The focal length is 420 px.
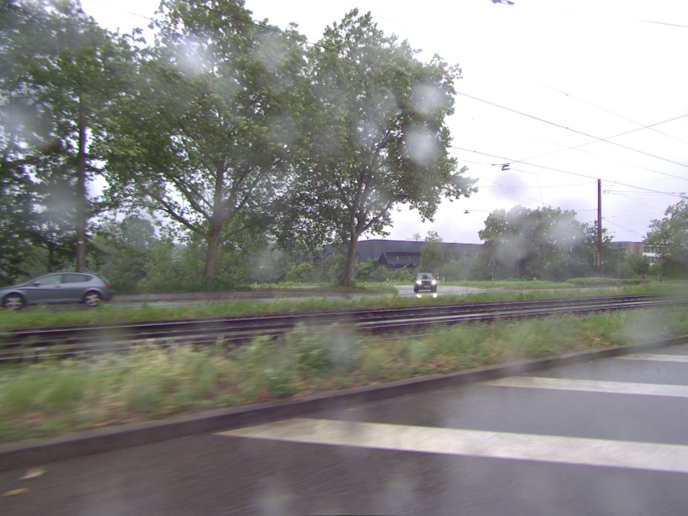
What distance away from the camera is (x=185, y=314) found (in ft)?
36.9

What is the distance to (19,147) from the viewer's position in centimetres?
2343

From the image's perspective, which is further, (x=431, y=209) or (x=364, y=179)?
(x=431, y=209)

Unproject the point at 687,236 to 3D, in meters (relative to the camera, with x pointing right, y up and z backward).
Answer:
(56.11, 3.41, -68.02)

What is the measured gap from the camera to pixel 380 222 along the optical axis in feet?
137

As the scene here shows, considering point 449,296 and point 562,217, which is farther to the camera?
point 562,217

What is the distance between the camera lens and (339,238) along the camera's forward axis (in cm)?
4027

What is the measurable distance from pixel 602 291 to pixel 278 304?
18189 millimetres

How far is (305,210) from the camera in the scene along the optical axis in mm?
32939

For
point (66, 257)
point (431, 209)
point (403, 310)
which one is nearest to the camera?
point (403, 310)

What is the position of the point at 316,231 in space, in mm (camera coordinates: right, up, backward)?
(-2438, 2226, -37177)

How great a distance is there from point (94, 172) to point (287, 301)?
71.7 feet

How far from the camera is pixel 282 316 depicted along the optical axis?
38.7 ft

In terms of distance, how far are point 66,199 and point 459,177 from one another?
2366 centimetres

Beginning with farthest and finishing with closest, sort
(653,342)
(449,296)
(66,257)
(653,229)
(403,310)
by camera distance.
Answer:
(653,229) → (66,257) → (449,296) → (403,310) → (653,342)

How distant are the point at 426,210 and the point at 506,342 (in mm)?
34905

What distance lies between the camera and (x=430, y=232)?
7394cm

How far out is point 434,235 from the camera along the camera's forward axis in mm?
75346

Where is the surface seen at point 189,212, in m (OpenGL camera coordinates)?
(-12.24, 3.50, -33.95)

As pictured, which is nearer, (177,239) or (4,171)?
(4,171)

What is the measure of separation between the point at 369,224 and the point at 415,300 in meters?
23.1

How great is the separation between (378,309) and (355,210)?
67.1ft

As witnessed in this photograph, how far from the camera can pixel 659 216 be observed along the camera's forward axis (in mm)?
72097
